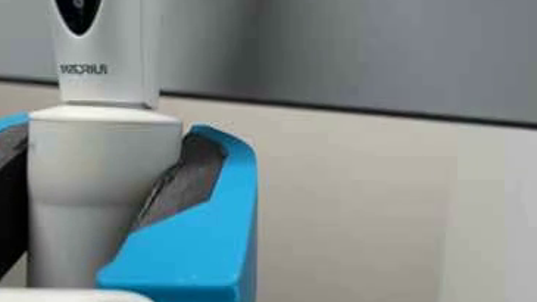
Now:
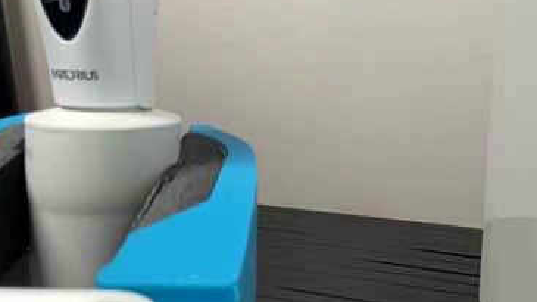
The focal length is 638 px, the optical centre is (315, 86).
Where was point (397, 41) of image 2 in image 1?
[350, 169]
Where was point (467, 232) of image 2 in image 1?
out of view
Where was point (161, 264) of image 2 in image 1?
on the gripper
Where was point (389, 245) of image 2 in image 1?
out of view
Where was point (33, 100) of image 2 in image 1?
out of view
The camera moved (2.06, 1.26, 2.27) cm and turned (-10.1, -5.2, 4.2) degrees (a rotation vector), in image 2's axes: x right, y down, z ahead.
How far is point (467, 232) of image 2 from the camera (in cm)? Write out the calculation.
Same point in image 1: out of view, so can't triangulate
Estimated depth ≈ 67.4 cm
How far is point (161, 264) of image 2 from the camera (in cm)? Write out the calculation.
Same point in image 1: it moves with the camera, so can't triangulate
Estimated depth ≈ 7.8 cm
